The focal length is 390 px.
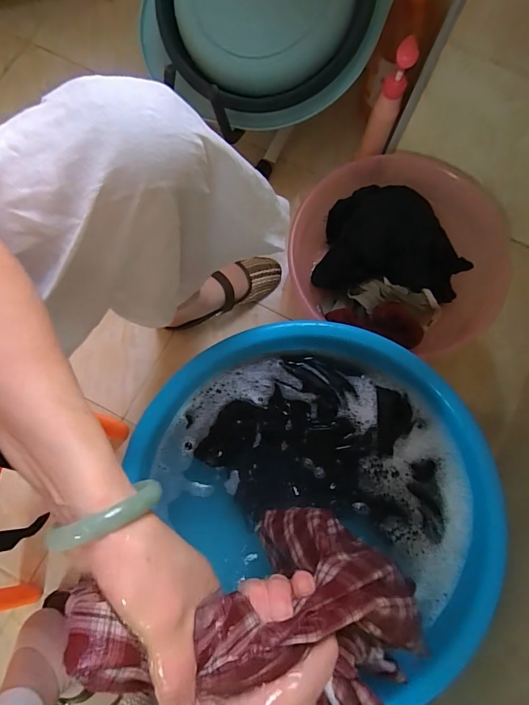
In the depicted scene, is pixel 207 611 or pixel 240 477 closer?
pixel 207 611

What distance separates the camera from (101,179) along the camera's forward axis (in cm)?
25.5

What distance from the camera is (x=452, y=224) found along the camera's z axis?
702 mm

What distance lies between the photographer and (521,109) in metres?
0.560

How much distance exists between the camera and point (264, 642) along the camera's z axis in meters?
0.237

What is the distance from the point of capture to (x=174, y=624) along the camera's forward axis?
209 millimetres

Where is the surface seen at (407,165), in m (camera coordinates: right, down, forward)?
(0.245, -0.321, 0.675)

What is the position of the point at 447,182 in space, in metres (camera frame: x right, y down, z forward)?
(0.316, -0.293, 0.678)

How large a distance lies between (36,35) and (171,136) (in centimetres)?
86.5

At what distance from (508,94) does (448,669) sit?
2.458 feet

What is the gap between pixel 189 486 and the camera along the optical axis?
548mm

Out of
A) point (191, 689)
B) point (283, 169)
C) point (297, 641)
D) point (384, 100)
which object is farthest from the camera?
point (283, 169)

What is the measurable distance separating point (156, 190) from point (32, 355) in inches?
5.33

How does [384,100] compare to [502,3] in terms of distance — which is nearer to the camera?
[502,3]

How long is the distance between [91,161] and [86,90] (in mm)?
47

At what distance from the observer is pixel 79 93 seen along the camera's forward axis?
0.834 feet

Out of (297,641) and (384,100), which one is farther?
(384,100)

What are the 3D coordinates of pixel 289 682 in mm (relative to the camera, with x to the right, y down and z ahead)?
(15, 202, 241)

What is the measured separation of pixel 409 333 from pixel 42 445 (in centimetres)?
57.7

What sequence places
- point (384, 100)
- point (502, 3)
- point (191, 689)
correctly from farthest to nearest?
1. point (384, 100)
2. point (502, 3)
3. point (191, 689)

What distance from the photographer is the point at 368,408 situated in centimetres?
57.2

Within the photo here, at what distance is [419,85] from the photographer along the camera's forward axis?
1.935ft

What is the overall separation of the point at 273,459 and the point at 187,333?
30.1cm
